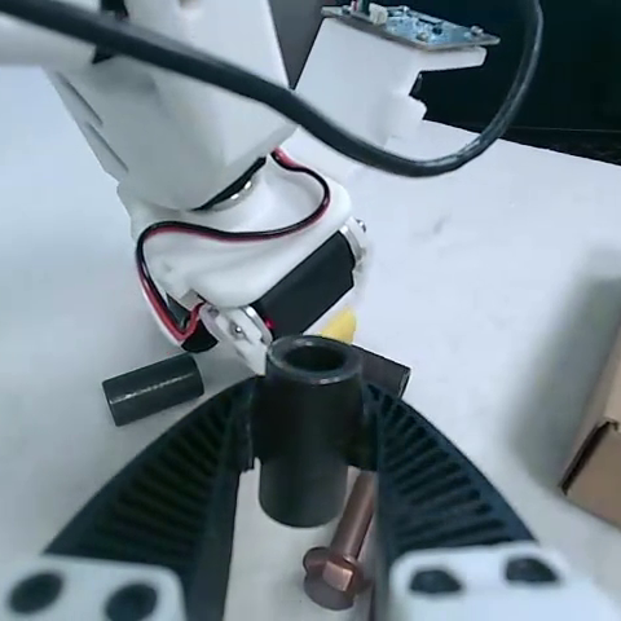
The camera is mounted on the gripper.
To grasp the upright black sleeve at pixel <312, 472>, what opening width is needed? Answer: 0.9in
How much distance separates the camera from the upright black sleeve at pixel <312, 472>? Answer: 4.4in
